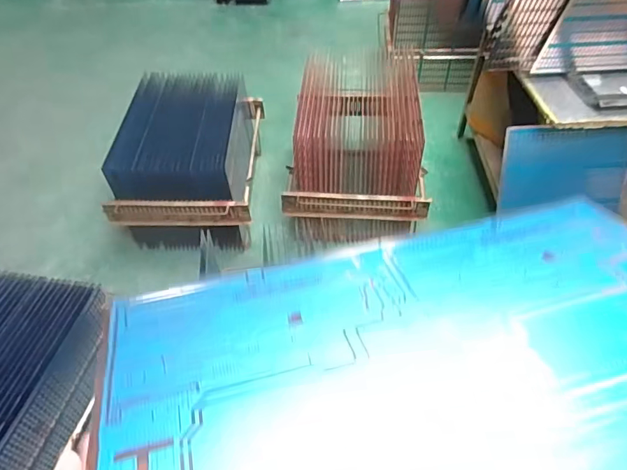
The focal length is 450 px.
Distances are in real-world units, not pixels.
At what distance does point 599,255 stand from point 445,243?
0.138 metres

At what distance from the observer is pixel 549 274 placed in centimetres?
40.5

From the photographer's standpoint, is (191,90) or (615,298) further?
(191,90)

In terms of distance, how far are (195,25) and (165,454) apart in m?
2.339

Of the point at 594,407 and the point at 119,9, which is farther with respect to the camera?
the point at 119,9

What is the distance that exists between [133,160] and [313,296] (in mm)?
912

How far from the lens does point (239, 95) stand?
1381mm

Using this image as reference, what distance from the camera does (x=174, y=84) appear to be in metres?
1.397

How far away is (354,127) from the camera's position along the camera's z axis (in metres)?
1.166

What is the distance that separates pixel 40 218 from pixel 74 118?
22.47 inches

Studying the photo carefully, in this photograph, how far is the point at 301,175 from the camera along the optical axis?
3.977ft

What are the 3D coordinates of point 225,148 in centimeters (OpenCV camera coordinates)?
(-23.3, -22.9, 118.6)

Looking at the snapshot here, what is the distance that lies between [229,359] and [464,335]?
0.186 m

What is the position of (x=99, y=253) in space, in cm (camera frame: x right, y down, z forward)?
(-63.1, 5.3, 132.4)

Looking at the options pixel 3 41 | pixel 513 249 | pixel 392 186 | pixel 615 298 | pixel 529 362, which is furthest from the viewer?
pixel 3 41

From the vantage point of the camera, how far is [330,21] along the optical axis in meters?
2.219

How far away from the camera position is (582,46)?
1012mm

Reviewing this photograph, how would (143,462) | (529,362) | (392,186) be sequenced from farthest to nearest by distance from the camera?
(392,186), (529,362), (143,462)

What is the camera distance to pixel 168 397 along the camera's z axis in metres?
0.315

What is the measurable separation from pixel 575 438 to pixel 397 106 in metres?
0.990

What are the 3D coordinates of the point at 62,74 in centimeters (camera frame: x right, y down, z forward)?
(-114.6, -73.2, 205.6)

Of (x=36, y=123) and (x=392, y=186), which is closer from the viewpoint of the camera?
(x=392, y=186)

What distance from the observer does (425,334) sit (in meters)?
0.360
